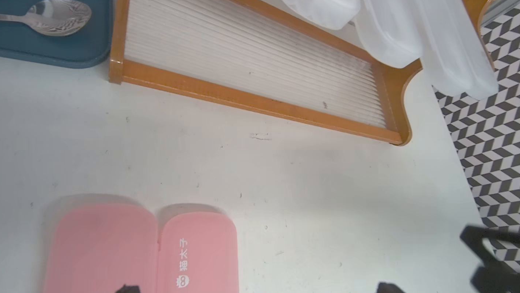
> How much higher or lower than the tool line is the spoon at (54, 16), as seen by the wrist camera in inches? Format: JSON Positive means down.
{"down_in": -3.5}
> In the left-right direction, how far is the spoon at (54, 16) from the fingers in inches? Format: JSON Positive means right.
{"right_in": -7.1}
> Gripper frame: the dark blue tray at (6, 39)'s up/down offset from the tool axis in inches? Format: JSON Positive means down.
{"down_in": -2.8}
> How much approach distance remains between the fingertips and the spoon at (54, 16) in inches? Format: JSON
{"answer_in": 7.8}
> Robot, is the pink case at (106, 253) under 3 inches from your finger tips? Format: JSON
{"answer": false}
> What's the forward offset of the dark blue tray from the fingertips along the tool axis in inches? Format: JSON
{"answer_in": 6.9}
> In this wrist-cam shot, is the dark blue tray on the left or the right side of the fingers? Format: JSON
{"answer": "left"}
